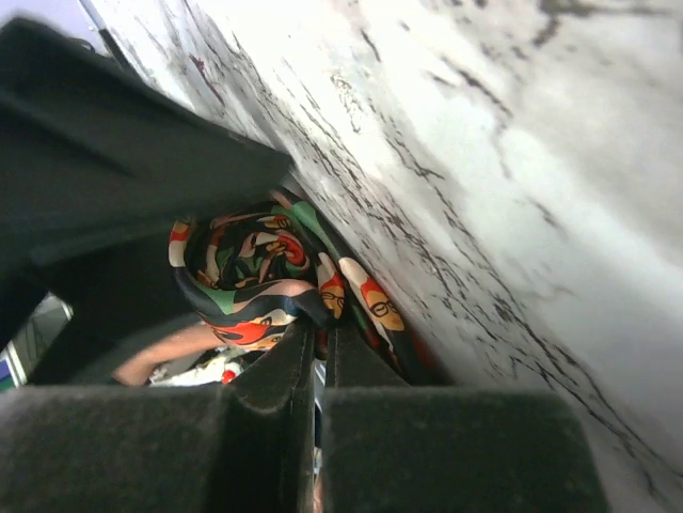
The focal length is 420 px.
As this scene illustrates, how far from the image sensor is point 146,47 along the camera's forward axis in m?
0.260

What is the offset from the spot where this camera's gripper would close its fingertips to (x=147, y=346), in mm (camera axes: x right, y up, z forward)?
(-72, -15, 17)

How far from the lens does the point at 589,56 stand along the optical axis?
3.3 cm

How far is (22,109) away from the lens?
0.338 ft

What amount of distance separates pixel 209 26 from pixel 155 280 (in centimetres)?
9.9

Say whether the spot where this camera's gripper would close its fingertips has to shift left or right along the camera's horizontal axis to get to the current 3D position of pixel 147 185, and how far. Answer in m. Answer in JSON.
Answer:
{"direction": "left", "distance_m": 0.044}

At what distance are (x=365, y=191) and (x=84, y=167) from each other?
0.074 metres

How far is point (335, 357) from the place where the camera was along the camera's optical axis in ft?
0.312

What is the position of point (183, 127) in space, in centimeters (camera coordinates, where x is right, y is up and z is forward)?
(-4.5, 3.6, 11.6)

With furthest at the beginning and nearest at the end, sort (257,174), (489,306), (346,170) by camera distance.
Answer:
(257,174) → (346,170) → (489,306)

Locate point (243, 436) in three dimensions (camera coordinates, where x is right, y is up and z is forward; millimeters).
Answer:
(-10, -18, 43)

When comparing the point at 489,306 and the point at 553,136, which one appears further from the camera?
the point at 489,306

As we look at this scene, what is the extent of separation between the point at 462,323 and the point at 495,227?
0.030 meters

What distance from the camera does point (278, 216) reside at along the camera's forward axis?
13.7cm

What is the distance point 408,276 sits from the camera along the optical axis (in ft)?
0.301

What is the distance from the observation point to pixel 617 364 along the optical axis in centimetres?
5.0

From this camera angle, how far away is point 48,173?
0.338ft

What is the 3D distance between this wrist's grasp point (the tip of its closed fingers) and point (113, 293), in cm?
8.9

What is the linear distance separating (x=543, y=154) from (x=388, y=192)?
38mm

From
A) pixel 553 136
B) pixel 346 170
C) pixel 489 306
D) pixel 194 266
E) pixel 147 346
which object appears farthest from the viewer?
pixel 147 346

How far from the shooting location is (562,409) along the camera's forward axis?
0.034 m

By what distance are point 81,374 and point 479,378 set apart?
5.58 inches

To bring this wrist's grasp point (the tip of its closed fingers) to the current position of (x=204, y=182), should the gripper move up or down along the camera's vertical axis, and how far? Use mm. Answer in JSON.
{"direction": "up", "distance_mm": 39}

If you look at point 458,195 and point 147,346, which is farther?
point 147,346

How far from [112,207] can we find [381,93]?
2.89 inches

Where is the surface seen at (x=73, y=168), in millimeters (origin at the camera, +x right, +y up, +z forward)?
(-69, 23, 105)
